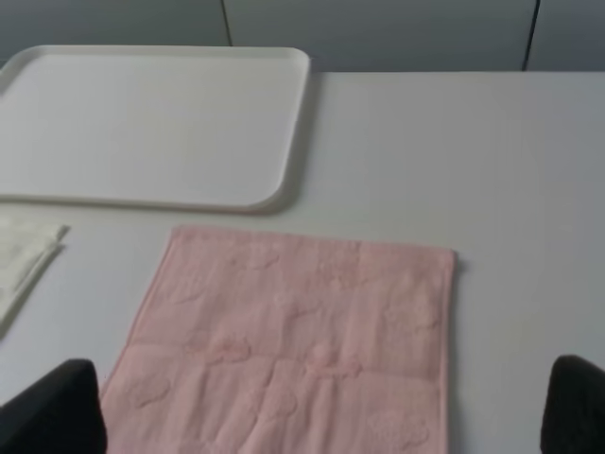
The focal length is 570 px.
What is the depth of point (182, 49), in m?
0.686
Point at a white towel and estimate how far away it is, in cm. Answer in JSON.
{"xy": [28, 243], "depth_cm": 50.9}
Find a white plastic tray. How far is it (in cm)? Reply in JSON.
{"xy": [149, 127], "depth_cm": 60.2}
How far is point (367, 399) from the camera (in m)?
0.384
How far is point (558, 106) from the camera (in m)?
0.571
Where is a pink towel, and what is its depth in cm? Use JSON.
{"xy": [274, 344], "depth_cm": 41.8}
